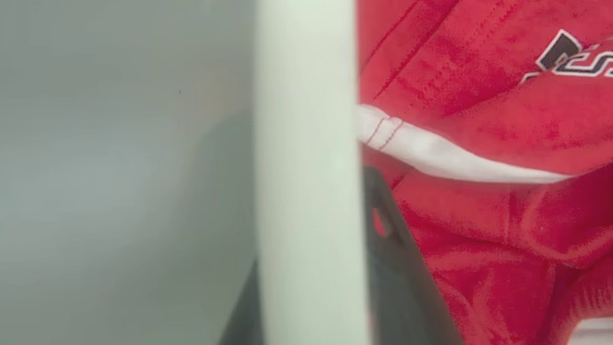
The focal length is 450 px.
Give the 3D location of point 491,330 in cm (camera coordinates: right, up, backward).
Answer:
(7.0, -6.0, -16.9)

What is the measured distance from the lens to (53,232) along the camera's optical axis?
17.6cm

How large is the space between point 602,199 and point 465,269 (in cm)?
5.6

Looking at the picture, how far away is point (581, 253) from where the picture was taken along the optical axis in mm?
155

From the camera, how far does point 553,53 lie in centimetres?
15.6

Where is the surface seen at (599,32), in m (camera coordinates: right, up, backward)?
(0.107, 0.051, -0.153)

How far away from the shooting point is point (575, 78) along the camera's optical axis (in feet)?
0.49

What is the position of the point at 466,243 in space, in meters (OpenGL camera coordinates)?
(0.061, -0.027, -0.169)

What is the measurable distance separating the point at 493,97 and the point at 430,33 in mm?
34

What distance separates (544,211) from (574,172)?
19 millimetres

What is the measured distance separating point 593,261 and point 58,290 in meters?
0.20

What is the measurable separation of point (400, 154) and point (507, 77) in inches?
2.02

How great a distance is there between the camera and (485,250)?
168 mm

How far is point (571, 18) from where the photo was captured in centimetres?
15.3

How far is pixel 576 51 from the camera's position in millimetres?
155

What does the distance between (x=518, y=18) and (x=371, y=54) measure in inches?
2.19

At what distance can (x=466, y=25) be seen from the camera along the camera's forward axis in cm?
15.8

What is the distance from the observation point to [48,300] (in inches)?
6.93
